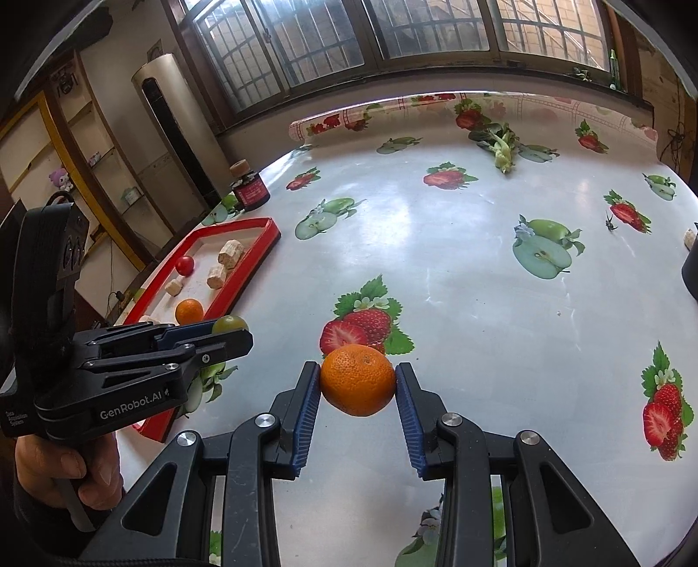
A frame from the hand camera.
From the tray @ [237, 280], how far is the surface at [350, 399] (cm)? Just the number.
22.2
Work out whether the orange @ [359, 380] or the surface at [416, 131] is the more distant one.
surface at [416, 131]
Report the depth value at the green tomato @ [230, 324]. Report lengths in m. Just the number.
0.171
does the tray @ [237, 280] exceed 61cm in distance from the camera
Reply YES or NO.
NO
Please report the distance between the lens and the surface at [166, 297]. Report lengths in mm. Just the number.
347
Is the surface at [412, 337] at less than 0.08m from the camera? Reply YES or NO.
NO
